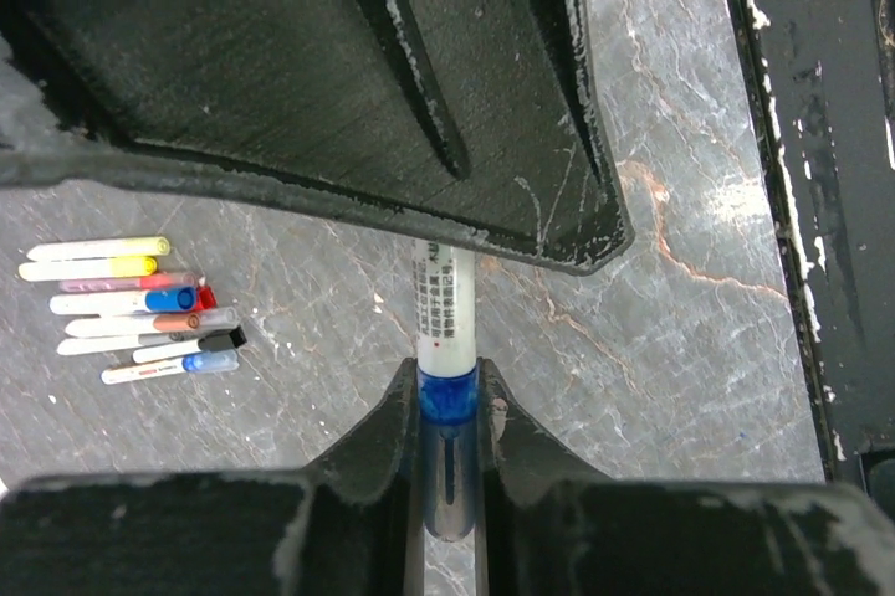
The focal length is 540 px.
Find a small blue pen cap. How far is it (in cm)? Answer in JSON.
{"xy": [165, 301], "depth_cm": 33.7}
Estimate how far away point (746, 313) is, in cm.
26.1
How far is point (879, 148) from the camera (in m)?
0.220
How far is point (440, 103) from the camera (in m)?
0.069
